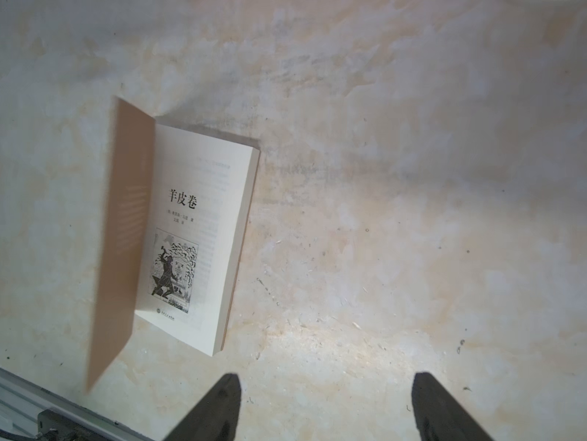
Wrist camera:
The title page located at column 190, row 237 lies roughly two hundred forty-three millimetres from the fingertips.
